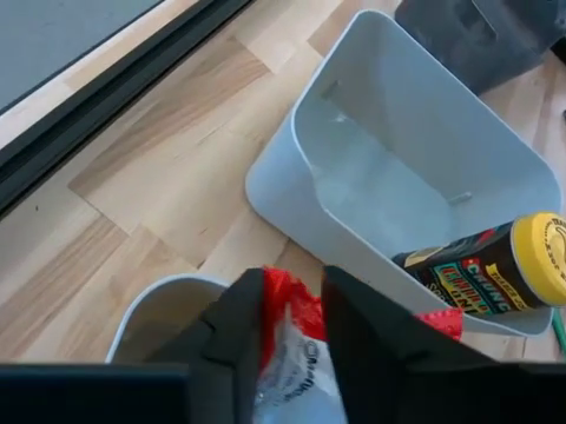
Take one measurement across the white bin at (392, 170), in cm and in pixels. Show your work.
Actual size ≈ 15.3 cm
Opposite edges: (322, 259), (473, 96)
Apparent size = √((473 − 322)² + (259 − 96)²) = 222 px
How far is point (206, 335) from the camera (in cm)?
6.7
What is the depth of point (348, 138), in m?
0.305
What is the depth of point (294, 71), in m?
0.310
